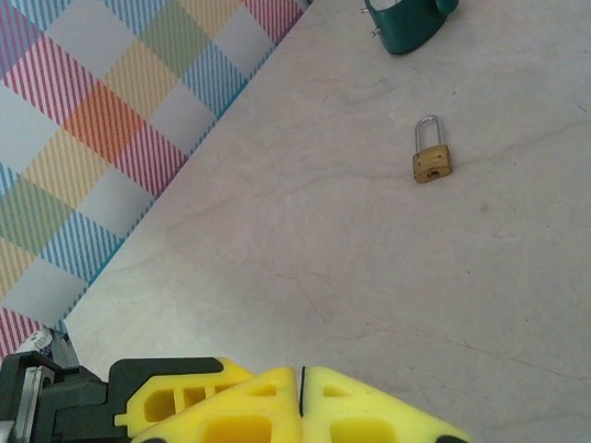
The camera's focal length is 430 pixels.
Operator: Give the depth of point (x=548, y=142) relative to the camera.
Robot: About 31.4 cm.
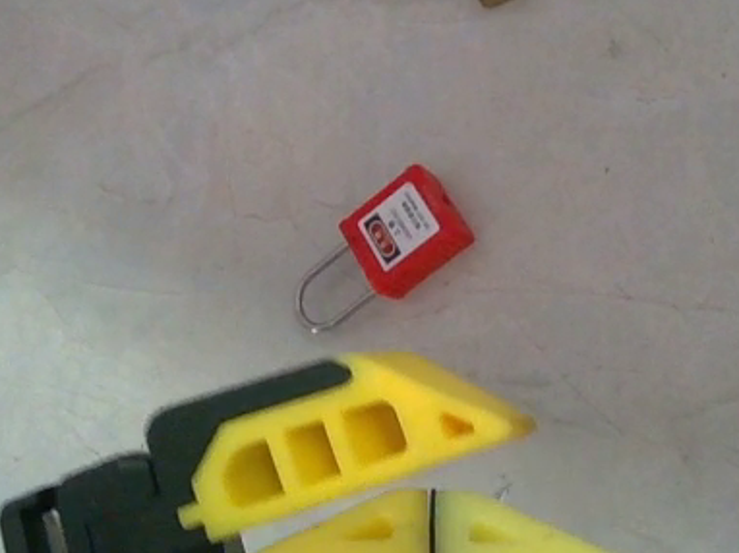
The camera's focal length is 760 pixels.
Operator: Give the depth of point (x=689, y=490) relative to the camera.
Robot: About 26.3 cm.
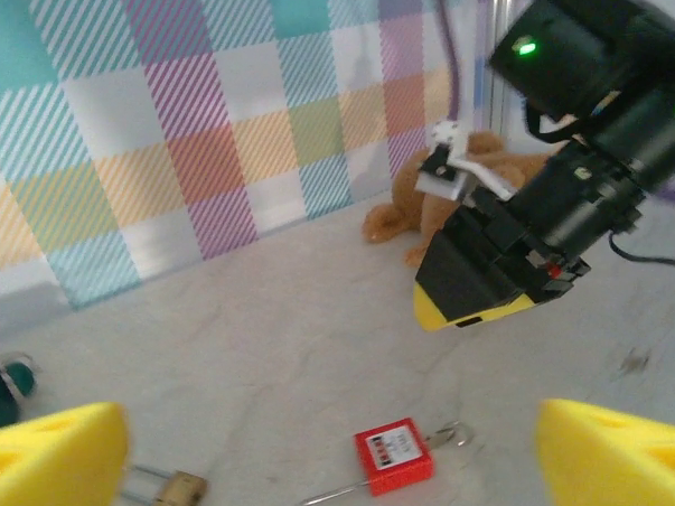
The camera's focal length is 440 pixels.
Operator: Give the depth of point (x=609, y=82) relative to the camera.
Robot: About 23.2 cm.
